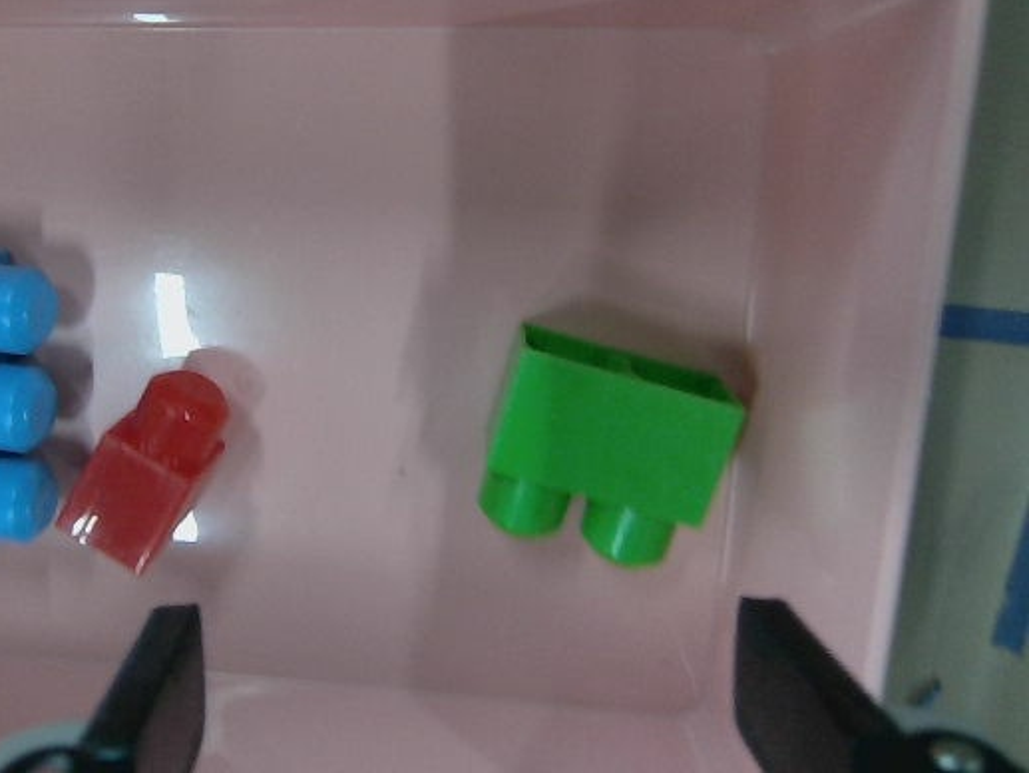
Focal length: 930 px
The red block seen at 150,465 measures 3.3 cm across.
